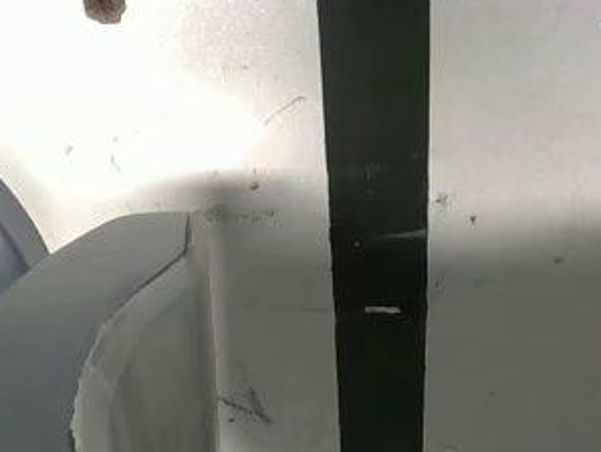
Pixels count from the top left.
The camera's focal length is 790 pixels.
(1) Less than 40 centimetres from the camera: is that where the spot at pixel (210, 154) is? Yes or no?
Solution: Yes.
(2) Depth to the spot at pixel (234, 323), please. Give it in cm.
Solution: 18.2 centimetres.
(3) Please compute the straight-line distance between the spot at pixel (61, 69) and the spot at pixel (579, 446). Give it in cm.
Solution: 14.5 centimetres.
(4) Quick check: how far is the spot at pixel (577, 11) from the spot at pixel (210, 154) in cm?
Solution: 7.2 centimetres.
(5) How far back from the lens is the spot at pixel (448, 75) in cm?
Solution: 15.4 centimetres.
